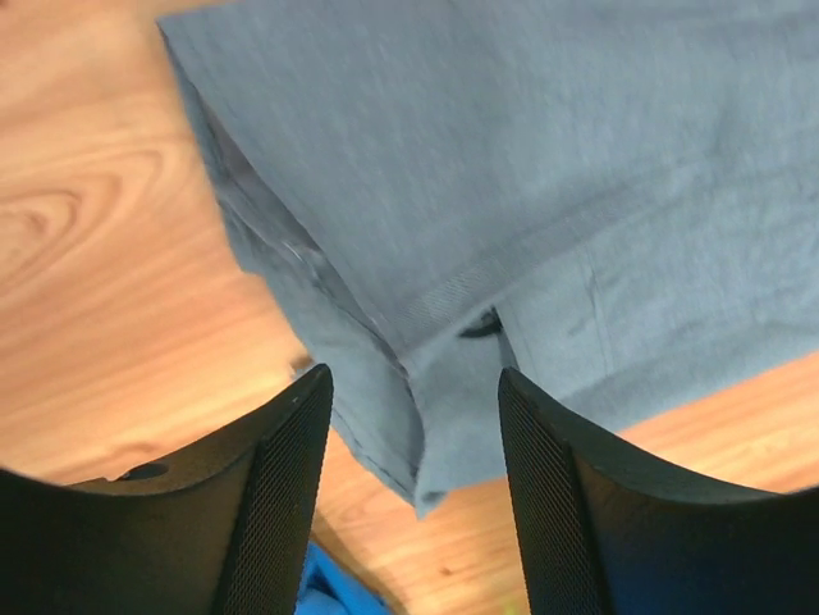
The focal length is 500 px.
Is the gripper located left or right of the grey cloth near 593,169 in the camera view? Left.
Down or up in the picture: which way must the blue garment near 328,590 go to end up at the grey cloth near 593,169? Up.
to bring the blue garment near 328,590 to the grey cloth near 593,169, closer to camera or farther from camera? Closer.
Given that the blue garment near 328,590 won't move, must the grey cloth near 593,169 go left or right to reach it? Left.
